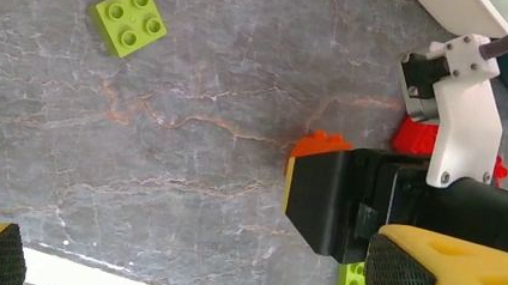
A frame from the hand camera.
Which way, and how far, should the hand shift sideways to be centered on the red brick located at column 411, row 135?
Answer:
17.0 centimetres right
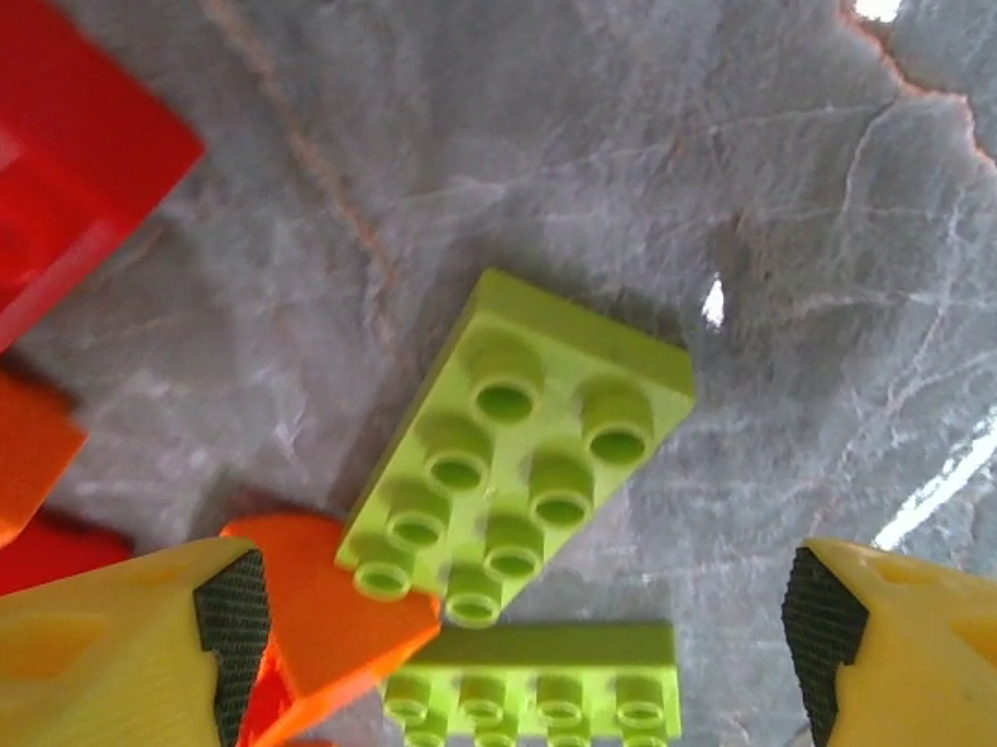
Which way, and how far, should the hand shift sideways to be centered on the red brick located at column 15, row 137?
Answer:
4.8 centimetres left
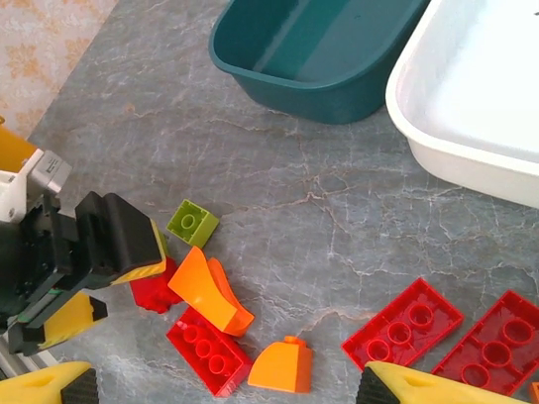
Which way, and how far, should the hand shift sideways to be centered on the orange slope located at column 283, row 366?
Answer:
3.5 centimetres right
